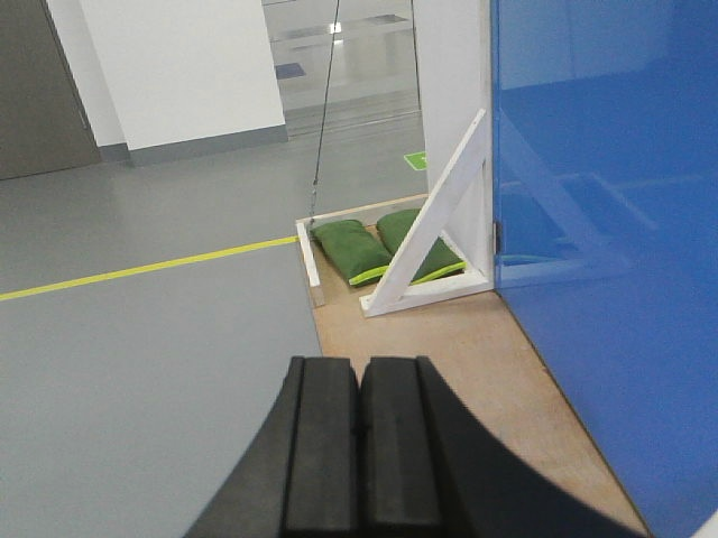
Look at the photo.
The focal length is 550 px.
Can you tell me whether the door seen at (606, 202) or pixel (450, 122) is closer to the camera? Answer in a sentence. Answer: Of the door seen at (606, 202) and pixel (450, 122), the lower depth value goes to the door seen at (606, 202).
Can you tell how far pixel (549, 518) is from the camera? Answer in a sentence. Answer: Seen from the camera, pixel (549, 518) lies at a depth of 0.07 metres.
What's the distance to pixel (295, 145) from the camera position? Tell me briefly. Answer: Pixel (295, 145) lies at roughly 3.38 metres from the camera.
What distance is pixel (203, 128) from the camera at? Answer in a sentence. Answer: Relative to the camera, pixel (203, 128) sits at a depth of 3.40 metres.
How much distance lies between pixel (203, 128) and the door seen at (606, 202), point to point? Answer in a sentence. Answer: The vector from pixel (203, 128) to the door seen at (606, 202) has a length of 2.88 metres.
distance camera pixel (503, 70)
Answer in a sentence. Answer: In this image, the depth of pixel (503, 70) is roughly 1.32 metres.
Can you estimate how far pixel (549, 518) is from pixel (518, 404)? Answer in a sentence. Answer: The direct distance between pixel (518, 404) and pixel (549, 518) works out to 1.30 metres.
